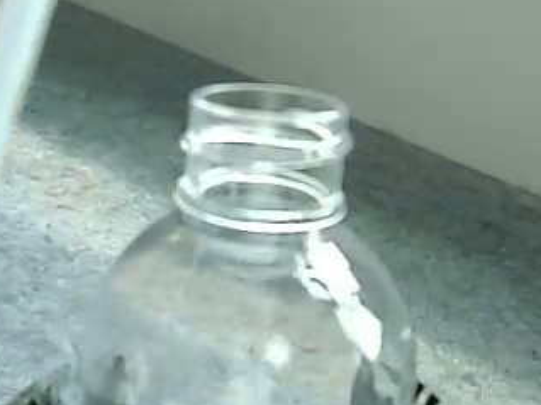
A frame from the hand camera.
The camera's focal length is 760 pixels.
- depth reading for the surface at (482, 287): 37.1 centimetres
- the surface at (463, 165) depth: 47.6 centimetres
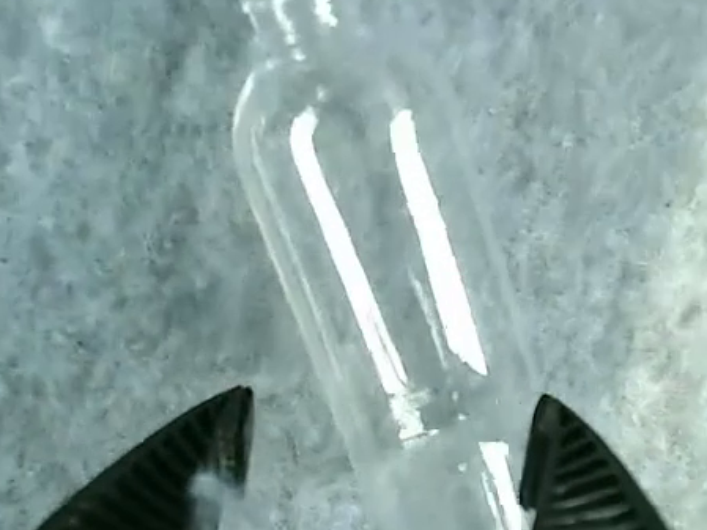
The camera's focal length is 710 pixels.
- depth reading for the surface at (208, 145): 14.3 centimetres
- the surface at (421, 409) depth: 16.7 centimetres
